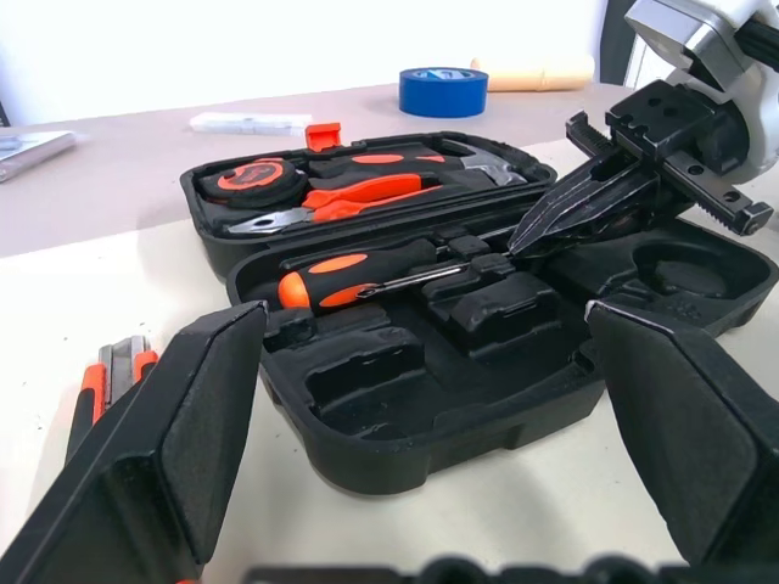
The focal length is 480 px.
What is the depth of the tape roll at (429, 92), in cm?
60.1
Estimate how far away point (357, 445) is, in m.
0.137
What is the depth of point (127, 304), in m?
0.239
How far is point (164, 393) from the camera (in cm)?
6.5
